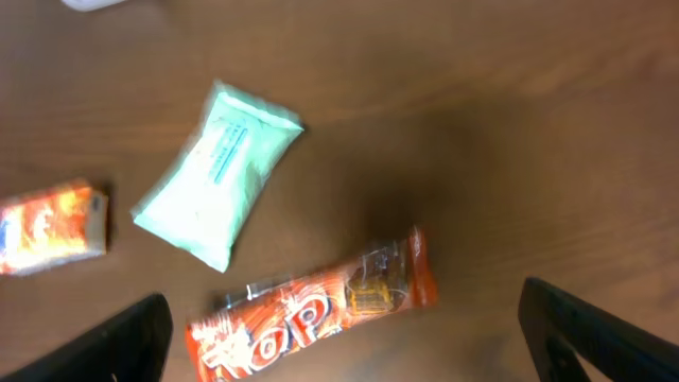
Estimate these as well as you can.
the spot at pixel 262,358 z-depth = 0.221 metres
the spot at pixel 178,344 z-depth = 0.247 metres
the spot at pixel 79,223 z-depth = 0.258 metres
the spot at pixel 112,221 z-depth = 0.285 metres
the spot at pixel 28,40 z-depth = 0.365 metres
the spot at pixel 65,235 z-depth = 0.252 metres
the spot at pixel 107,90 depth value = 0.331 metres
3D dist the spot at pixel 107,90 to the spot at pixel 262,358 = 0.291 metres
